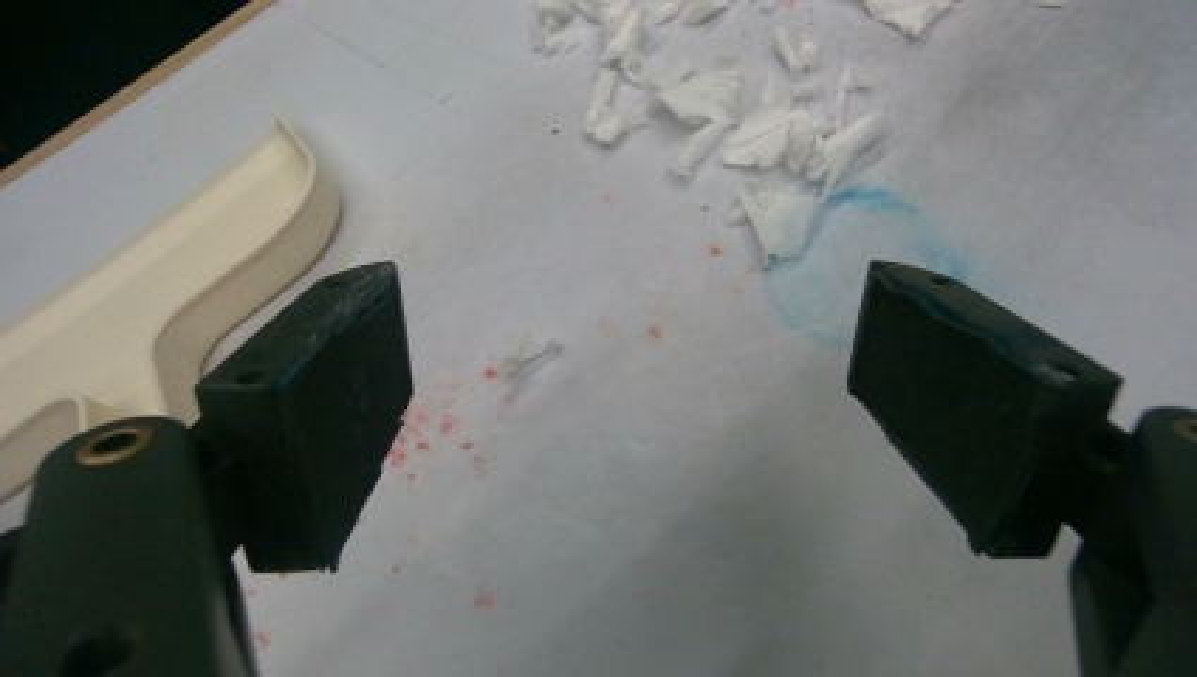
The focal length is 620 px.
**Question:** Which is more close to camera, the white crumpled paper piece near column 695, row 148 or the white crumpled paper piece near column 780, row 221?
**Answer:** the white crumpled paper piece near column 780, row 221

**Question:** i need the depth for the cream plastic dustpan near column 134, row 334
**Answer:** approximately 8.9 inches

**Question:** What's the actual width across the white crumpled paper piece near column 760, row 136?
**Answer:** approximately 0.6 inches

